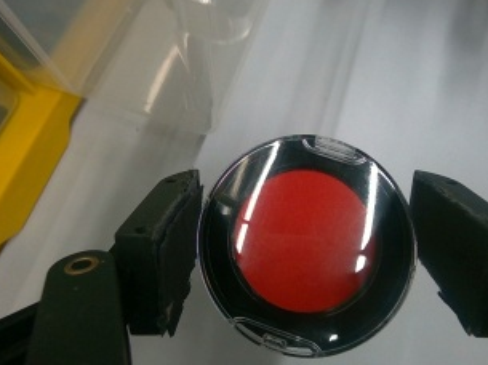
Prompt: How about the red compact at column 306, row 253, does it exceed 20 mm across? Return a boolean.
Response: true

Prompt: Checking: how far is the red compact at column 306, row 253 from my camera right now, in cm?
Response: It's 8.5 cm away.

